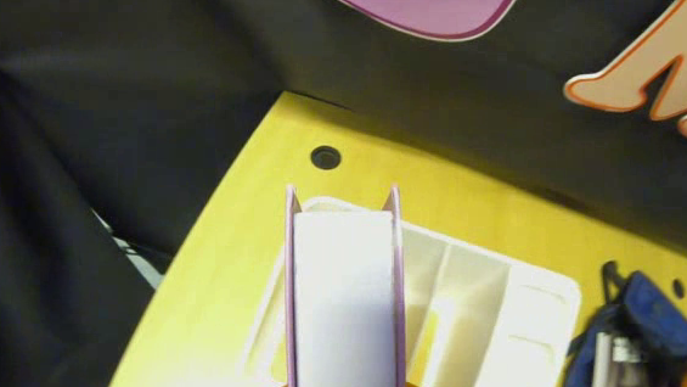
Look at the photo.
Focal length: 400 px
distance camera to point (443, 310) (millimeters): 545
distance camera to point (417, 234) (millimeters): 423
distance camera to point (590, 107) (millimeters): 419
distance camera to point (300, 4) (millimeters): 444
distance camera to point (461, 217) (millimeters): 651
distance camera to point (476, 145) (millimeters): 620
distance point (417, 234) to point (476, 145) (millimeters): 281
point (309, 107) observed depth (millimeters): 754
